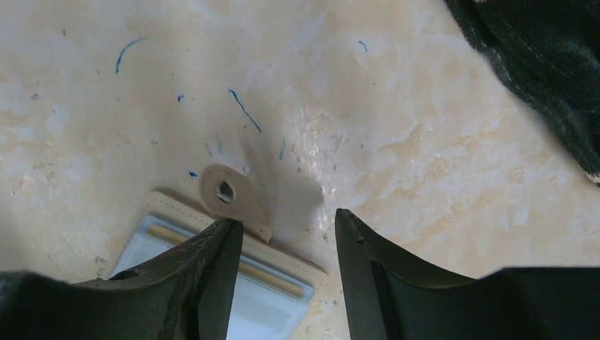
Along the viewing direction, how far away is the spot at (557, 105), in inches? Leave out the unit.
6.7
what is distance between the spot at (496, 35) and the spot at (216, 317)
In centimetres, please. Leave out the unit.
17.5
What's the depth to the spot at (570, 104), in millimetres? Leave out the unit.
170
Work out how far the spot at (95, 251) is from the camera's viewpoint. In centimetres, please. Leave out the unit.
14.5
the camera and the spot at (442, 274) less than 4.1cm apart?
no
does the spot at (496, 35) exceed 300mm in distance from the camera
no
